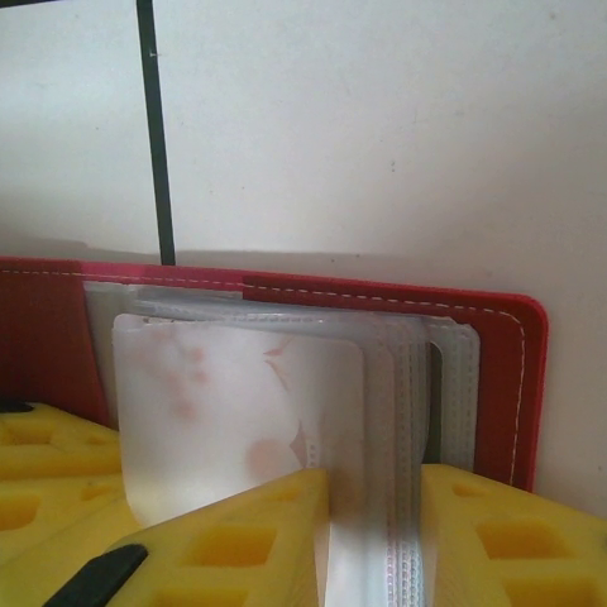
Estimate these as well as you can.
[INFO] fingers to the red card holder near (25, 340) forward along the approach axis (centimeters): 4.0
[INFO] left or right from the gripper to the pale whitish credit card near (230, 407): left
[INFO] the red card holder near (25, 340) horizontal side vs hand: left
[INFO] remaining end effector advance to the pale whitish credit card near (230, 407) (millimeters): 7
